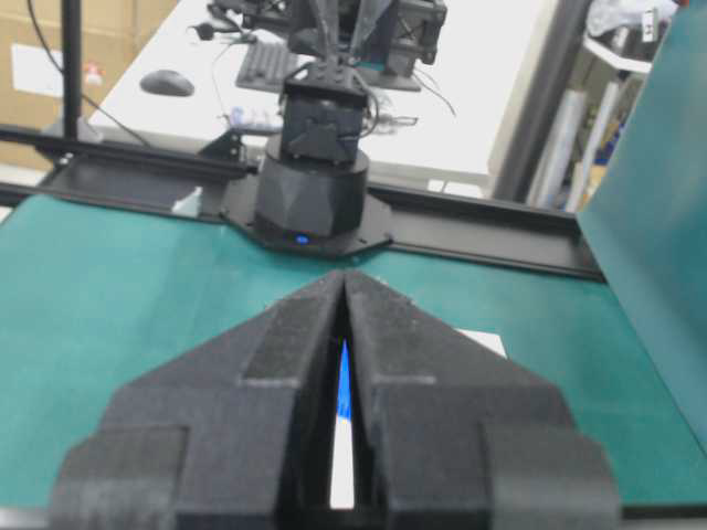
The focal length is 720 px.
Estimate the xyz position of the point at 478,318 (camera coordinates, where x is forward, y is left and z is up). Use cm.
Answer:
(70.6, -12.7, -4.3)

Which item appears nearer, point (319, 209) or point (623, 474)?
point (623, 474)

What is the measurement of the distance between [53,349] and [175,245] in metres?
0.201

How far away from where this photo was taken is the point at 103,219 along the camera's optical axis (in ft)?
2.587

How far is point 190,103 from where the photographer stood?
3.789 ft

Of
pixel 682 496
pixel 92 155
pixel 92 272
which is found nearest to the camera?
pixel 682 496

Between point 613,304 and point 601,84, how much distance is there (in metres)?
1.591

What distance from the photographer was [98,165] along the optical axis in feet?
3.000

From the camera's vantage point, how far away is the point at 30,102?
7.190 ft

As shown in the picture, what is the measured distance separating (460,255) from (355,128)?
0.206 m

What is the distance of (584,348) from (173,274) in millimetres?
402

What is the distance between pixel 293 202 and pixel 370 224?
11.8 cm

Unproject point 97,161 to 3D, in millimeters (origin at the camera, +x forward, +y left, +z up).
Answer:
(921, 323, 146)

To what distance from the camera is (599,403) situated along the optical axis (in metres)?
0.610

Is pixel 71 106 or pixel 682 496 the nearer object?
pixel 682 496

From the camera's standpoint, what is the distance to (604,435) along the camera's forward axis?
575mm

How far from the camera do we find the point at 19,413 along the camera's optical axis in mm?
521

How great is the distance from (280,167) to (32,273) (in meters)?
0.258

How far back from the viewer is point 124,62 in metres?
2.088

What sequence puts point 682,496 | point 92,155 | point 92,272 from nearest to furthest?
point 682,496, point 92,272, point 92,155

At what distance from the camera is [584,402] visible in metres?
0.609

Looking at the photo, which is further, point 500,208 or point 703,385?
point 500,208

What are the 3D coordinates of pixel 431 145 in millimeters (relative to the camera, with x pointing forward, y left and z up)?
(1147, -131, 208)
